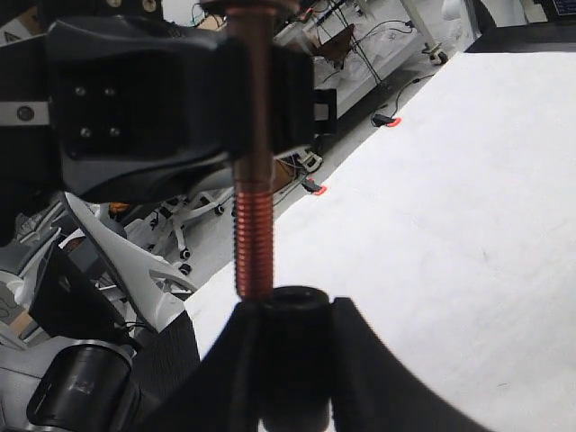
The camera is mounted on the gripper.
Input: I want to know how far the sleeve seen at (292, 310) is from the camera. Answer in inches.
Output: 3.8 inches
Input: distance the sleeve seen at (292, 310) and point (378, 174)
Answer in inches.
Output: 20.9 inches
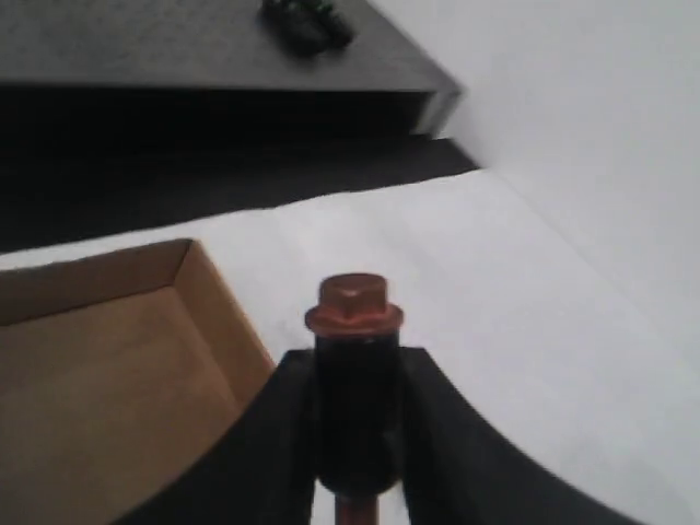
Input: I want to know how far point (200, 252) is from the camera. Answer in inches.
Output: 15.0 inches
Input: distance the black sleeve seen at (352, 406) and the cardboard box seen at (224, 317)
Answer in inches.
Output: 10.9 inches
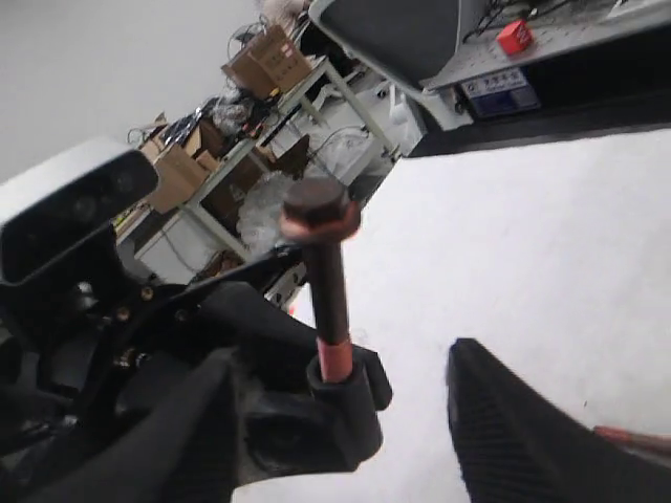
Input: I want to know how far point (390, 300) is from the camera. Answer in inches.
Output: 24.7 inches
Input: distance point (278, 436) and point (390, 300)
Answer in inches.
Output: 18.0 inches
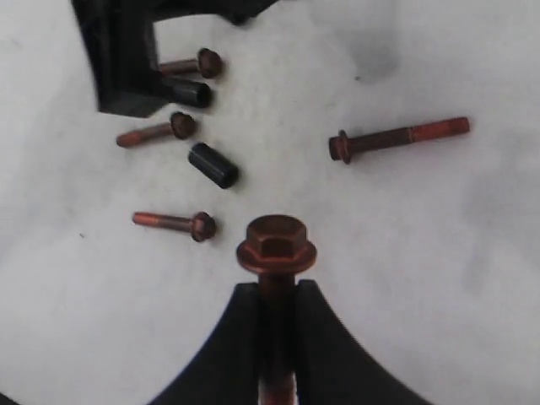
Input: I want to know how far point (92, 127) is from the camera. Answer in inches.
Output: 14.2 inches
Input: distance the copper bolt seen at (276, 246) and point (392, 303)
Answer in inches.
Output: 6.7 inches
